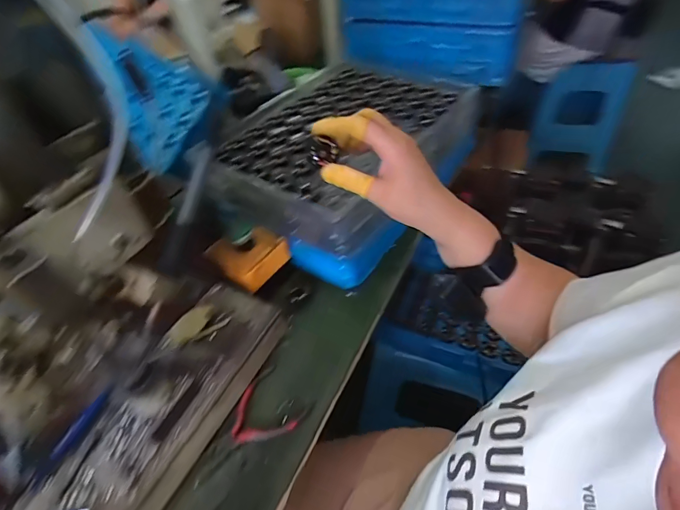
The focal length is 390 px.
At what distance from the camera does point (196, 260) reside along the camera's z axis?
492mm

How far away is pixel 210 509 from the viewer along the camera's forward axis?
1.122 feet

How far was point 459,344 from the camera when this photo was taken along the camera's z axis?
2.302 ft

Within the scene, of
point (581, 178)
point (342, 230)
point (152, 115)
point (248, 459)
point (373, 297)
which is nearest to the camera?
point (248, 459)

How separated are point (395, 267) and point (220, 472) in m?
0.30

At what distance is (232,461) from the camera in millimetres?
368

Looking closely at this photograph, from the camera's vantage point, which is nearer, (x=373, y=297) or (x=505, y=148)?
(x=373, y=297)

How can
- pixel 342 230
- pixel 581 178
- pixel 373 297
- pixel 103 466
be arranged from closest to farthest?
pixel 103 466
pixel 342 230
pixel 373 297
pixel 581 178

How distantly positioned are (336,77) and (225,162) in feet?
0.95

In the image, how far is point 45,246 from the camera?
0.24m

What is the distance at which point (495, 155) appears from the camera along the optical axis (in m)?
1.44

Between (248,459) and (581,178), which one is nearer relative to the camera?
(248,459)

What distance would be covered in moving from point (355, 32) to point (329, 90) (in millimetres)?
314

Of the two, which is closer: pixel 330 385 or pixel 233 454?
pixel 233 454

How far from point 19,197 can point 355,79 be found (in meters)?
0.55

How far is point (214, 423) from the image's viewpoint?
38.0 centimetres

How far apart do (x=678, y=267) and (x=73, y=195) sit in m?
0.38

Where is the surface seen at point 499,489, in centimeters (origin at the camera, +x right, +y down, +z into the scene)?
(10.5, 15.4, 25.3)

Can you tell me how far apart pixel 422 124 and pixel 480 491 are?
17.68 inches

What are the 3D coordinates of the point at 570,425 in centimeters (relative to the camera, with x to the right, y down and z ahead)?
(14.3, 10.6, 24.0)

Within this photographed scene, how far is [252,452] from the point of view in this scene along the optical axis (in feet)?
1.21

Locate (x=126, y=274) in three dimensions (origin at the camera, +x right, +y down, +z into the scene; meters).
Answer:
(-0.158, 0.015, 0.286)

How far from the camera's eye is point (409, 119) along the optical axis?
1.853 ft
